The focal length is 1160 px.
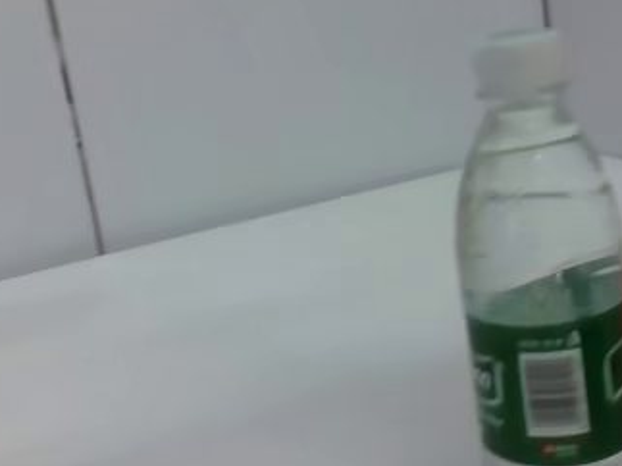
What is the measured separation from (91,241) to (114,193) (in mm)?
41

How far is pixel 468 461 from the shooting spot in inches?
19.38

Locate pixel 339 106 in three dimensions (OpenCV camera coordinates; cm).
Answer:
(2.3, -10.3, 94.4)

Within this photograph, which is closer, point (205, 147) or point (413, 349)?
point (413, 349)

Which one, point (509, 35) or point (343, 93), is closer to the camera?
point (509, 35)

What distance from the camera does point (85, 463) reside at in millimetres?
552

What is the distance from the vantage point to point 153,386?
63.1cm

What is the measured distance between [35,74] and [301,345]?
0.339 meters

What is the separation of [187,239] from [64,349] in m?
0.215

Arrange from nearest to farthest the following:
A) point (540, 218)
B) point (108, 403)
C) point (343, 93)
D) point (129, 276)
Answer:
1. point (540, 218)
2. point (108, 403)
3. point (129, 276)
4. point (343, 93)

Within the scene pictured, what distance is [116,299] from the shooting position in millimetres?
791

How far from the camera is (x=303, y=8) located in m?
0.914

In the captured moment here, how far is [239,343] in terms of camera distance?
2.194ft

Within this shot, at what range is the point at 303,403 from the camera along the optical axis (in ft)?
1.895

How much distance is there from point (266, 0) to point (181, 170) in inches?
5.85

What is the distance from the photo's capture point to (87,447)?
1.863 feet

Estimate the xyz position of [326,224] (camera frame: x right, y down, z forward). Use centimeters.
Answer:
(1.2, -0.7, 88.7)

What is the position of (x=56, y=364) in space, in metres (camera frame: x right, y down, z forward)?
(-0.146, 0.075, 0.684)

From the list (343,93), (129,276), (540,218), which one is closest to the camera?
(540,218)

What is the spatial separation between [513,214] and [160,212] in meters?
0.553

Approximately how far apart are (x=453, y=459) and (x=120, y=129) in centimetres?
48.2

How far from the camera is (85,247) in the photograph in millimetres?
905

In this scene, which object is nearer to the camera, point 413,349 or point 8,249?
point 413,349
